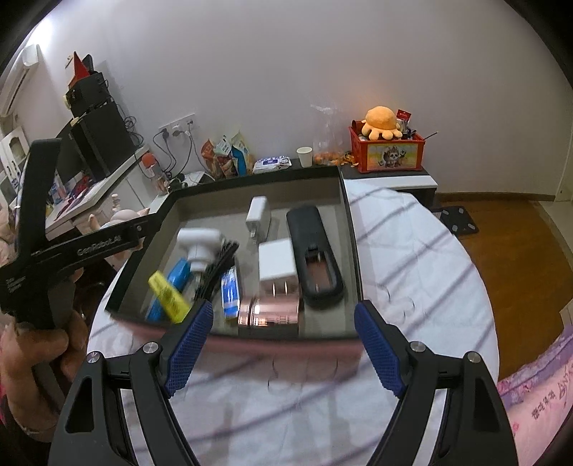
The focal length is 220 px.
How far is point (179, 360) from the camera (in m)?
0.071
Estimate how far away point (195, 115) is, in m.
0.957
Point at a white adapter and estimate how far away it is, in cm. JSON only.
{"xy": [257, 220], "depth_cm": 27.2}
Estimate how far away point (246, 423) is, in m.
0.148
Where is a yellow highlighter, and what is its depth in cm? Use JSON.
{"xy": [174, 303], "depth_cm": 22.4}
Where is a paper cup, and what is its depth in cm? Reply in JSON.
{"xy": [305, 152], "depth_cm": 99.4}
